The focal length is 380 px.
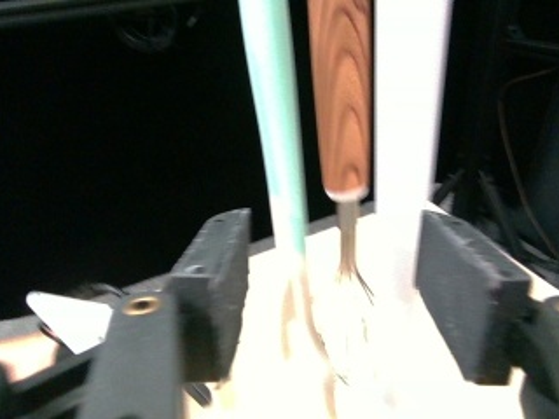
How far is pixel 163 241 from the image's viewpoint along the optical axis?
1187mm

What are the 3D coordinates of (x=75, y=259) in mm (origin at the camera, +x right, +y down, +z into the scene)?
(-589, 145, 1125)

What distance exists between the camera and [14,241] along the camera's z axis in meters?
1.042

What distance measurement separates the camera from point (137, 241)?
1158 mm

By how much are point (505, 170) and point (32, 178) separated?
1.514 meters

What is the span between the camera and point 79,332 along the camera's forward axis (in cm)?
28.7

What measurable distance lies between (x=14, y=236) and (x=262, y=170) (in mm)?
693

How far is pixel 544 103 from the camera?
1173 mm

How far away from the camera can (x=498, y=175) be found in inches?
55.35

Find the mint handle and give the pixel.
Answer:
(276, 123)

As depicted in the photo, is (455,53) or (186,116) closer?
(186,116)

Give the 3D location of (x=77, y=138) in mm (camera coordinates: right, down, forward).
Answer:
(-498, -175, 957)

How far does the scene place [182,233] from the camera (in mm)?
1193

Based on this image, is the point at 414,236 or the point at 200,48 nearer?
the point at 414,236

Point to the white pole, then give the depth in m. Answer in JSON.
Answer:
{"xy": [411, 131], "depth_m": 0.116}

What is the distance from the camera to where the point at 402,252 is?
0.128 metres

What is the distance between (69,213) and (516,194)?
1489 mm

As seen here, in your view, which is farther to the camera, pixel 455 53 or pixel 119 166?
pixel 455 53

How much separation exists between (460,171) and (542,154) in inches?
11.04
